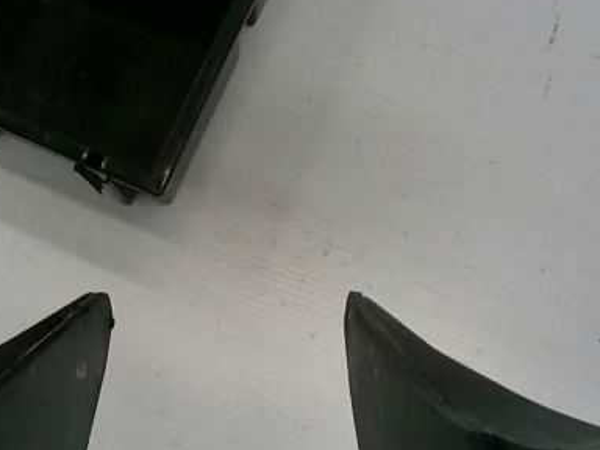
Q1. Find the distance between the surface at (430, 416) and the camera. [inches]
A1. Roughly 3 in.

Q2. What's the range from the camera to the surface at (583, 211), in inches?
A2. Roughly 15 in.

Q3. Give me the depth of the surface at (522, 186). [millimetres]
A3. Roughly 373 mm.

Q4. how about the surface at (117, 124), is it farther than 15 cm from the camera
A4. Yep.

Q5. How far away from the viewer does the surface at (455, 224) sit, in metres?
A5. Roughly 0.36 m.

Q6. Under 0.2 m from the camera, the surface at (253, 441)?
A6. Nope.

